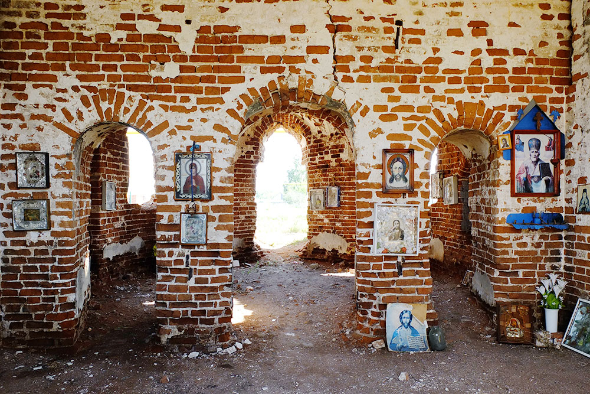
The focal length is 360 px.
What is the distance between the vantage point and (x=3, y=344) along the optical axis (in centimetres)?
394

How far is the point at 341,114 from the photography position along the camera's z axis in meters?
4.46

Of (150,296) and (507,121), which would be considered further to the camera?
(150,296)

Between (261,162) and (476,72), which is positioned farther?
(261,162)

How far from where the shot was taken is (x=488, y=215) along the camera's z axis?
14.5ft

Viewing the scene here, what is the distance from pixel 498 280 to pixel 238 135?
3.48m

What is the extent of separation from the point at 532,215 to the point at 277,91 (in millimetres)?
3266

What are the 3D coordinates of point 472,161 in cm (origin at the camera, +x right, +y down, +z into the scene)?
(246, -49, 503)

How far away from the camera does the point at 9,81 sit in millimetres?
3895

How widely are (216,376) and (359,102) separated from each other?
3.22 m

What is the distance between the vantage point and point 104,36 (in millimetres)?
3959

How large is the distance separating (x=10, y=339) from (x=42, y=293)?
0.59 metres

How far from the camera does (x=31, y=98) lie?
12.9ft

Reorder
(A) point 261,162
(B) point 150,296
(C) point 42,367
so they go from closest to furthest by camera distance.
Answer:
(C) point 42,367, (B) point 150,296, (A) point 261,162

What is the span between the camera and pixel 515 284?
4.24m

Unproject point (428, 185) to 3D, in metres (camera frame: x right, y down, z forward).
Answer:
(1.52, -0.13, 4.14)

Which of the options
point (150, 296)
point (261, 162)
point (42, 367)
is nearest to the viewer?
point (42, 367)

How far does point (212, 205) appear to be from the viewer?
4051 mm

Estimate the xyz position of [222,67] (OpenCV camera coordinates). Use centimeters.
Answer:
(-81, -144, 404)

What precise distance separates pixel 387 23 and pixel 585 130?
2470 millimetres

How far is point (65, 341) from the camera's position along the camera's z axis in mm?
3975

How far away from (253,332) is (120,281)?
133 inches
